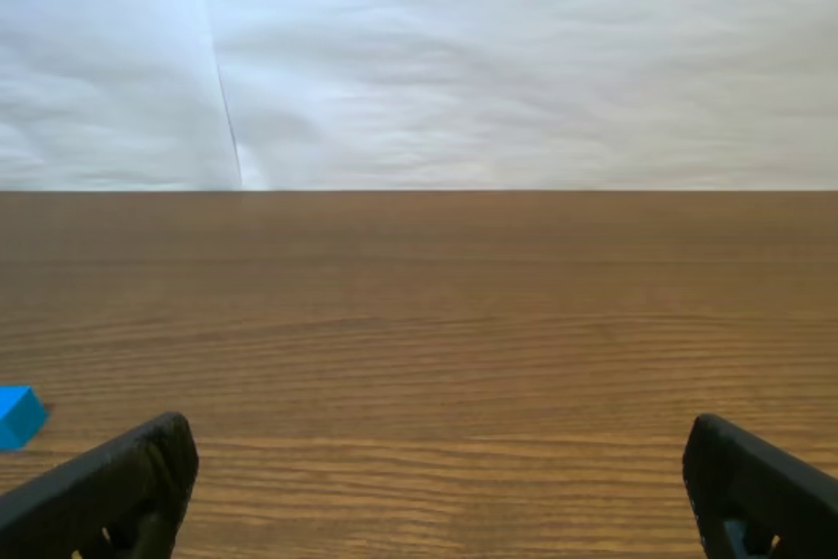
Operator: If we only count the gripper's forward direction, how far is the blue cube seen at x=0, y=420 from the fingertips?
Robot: 14 cm.
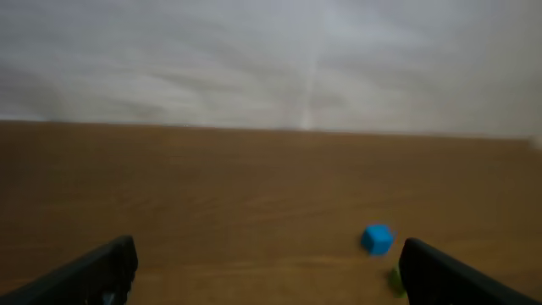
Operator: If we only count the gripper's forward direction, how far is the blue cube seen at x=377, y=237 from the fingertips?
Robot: 20 cm.
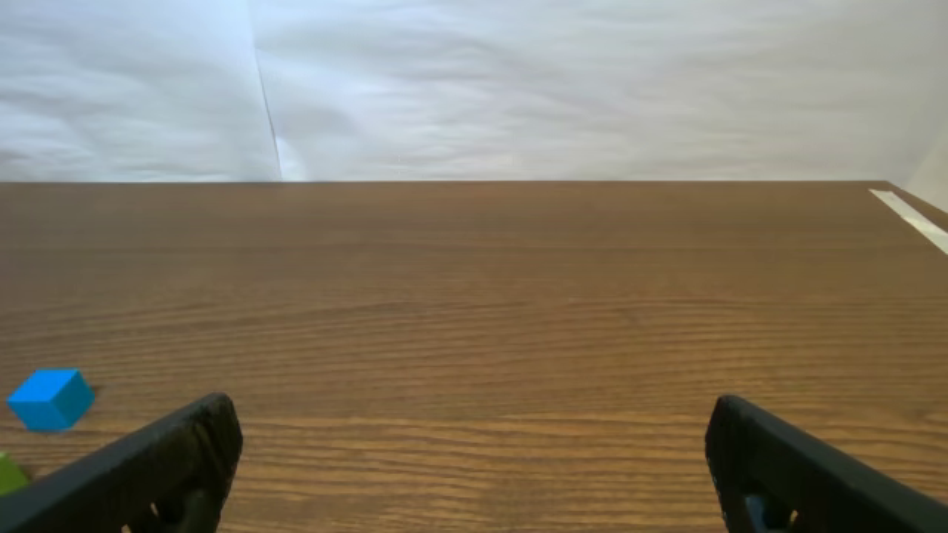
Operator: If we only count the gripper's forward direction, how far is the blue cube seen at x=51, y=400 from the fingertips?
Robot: 14 cm.
